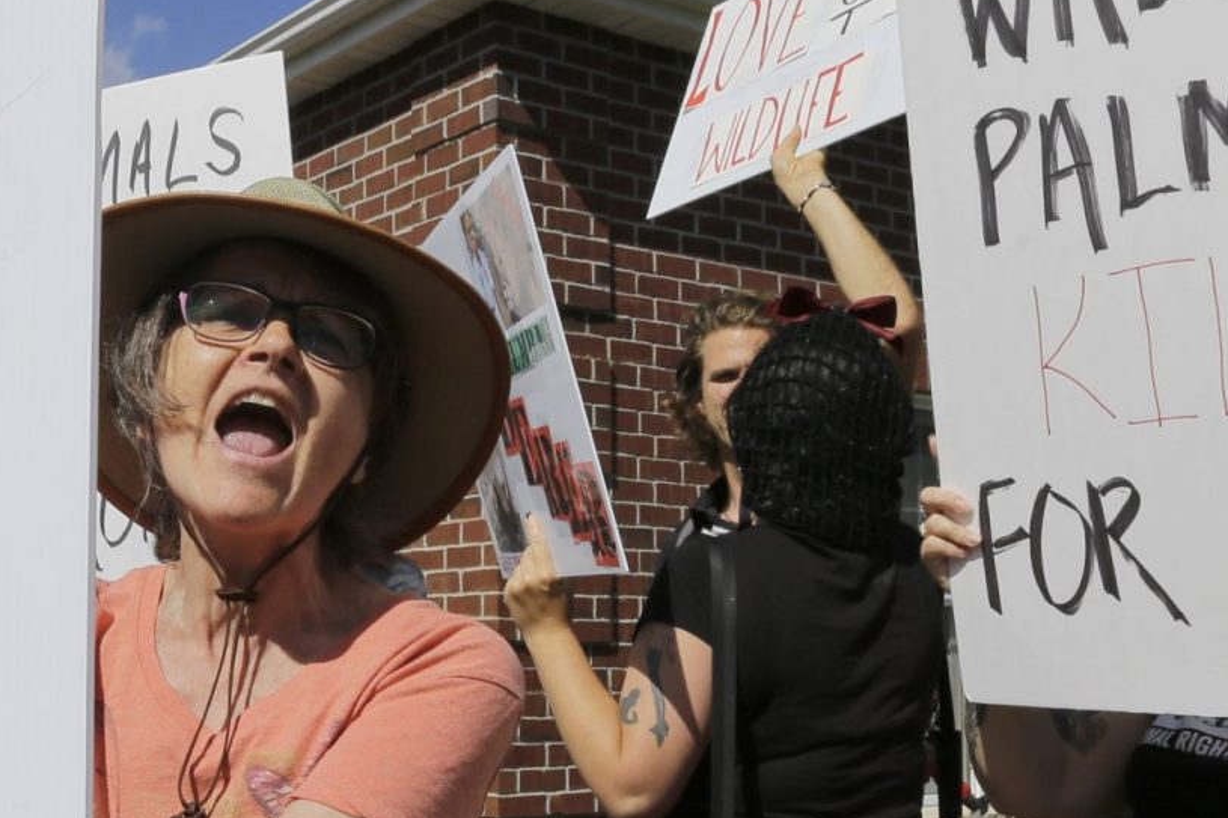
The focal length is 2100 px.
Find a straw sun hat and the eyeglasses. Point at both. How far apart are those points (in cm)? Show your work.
Straw sun hat: at (416, 323), depth: about 148.6 cm
Eyeglasses: at (261, 312), depth: about 140.2 cm
Difference in the image plane: about 10.9 cm
Depth difference = 148.6 - 140.2 = 8.4 cm
Straight-line distance = sqrt(difference in the image plane^2 + depth difference^2) = sqrt(10.9^2 + 8.4^2) = 13.8 cm
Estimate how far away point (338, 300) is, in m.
1.433
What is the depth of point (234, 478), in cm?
136.0
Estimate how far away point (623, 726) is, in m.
1.851
